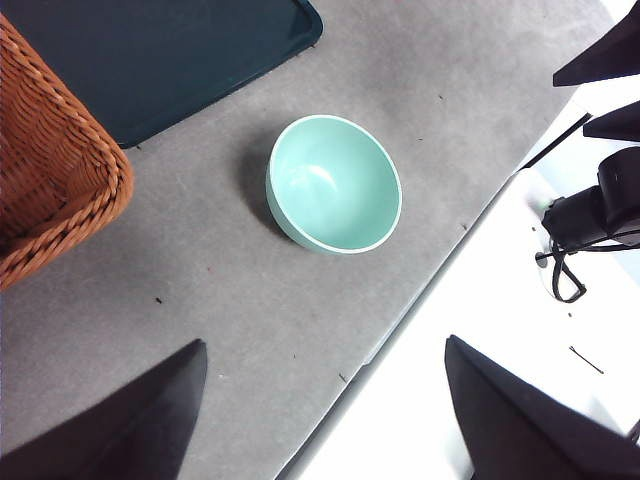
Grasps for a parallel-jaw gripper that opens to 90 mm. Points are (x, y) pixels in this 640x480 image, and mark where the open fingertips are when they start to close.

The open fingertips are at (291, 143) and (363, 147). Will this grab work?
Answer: No

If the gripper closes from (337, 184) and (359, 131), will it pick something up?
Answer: Yes

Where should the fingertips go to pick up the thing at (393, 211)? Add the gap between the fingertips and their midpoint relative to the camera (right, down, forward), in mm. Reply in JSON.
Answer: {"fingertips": [[262, 232], [286, 203]], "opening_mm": 35, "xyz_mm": [-42, -18, 361]}

